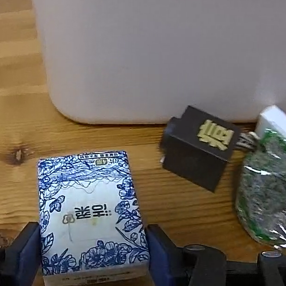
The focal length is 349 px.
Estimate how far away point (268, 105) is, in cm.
22.2
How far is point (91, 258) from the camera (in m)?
0.133
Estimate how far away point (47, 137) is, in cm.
24.2
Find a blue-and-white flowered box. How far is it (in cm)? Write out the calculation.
Location: (91, 216)
Opposite edges: (39, 223), (139, 213)
Span in the image = sqrt((139 - 39)^2 + (223 - 213)^2) = 100 px
Physical span: about 4.3 cm
Distance from the camera = focal length * physical span / span in the image = 349 * 4.3 / 100 = 15.0 cm
